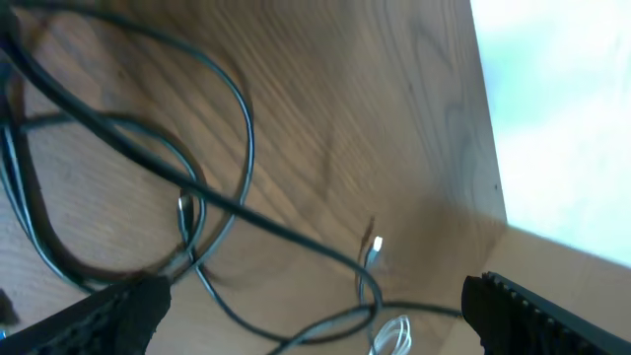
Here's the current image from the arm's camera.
TCP approach distance the small plug located at (376, 246) ... 0.257 meters.
the small plug located at (376, 246) left-right relation to gripper ... Right.
